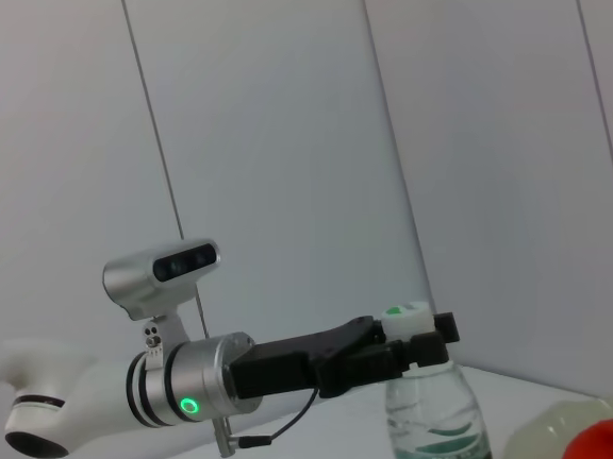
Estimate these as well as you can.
farther from viewpoint the point at (602, 364) vs the bottle at (437, 434) ... point at (602, 364)
depth at the point at (318, 315) (centimeters) ... 91.4
depth to the point at (5, 77) (centimeters) ... 78.5
the point at (317, 443) or the point at (431, 389) nearer camera ... point at (431, 389)
the point at (95, 394) camera distance (centimeters) ... 46.1
viewer distance to the point at (300, 255) (centimeters) ... 90.6
direct distance the point at (318, 315)–the point at (95, 394) (centimeters) ... 48.2
